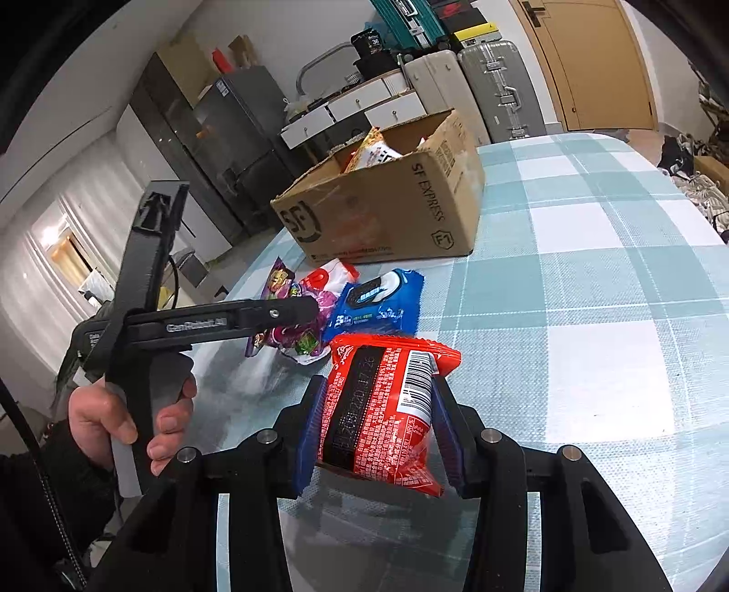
measured depth of the surface at column 572, row 190 = 21.8 cm
measured depth of the surface at column 225, row 114 = 148.3 cm
relative depth the surface at column 427, row 316 wrt the surface at column 605, row 359 = 8.8 cm
the surface at column 284, row 486 camera range = 6.2 cm
distance the surface at column 427, row 316 to the surface at column 259, row 125 = 212.3 cm
closest between the surface at column 259, row 125 and the surface at column 387, row 287 = the surface at column 387, row 287
